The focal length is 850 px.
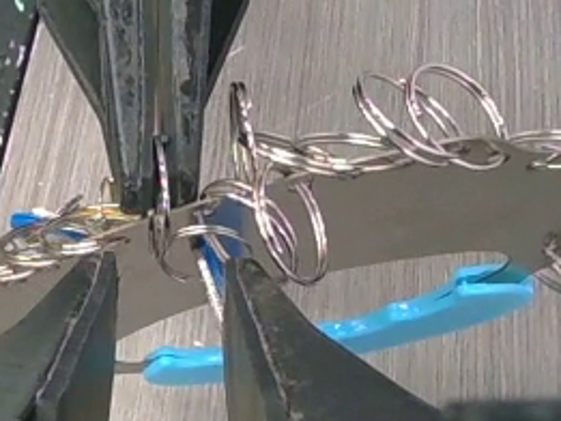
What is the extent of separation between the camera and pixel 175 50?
6.05 inches

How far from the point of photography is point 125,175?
155 mm

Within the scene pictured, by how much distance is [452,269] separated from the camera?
454 mm

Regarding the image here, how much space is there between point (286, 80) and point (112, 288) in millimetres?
366

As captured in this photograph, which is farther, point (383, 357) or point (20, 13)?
point (20, 13)

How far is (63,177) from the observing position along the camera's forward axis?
470mm

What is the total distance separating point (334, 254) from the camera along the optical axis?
17.1 cm

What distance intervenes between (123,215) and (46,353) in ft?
0.223

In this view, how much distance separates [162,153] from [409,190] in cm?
4.8

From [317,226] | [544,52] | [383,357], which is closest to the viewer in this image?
[317,226]

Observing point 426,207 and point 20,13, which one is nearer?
point 426,207

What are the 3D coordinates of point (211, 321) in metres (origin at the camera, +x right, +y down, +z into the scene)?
(-0.037, 0.057, 0.442)

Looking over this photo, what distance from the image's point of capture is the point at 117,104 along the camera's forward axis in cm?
15.3

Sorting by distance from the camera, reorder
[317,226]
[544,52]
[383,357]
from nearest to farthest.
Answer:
[317,226] < [383,357] < [544,52]

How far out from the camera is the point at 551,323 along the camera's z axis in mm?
445

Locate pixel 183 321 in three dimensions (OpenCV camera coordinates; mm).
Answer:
(-51, 58, 442)

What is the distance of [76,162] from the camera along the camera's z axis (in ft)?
1.551

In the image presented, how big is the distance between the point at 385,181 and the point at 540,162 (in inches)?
1.21

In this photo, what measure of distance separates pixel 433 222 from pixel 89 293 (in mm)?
78

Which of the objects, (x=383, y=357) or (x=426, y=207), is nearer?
(x=426, y=207)

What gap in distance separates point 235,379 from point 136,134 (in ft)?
0.181

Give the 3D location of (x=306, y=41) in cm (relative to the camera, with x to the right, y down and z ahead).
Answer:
(1.4, -9.9, 49.7)

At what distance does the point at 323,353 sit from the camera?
0.328 ft
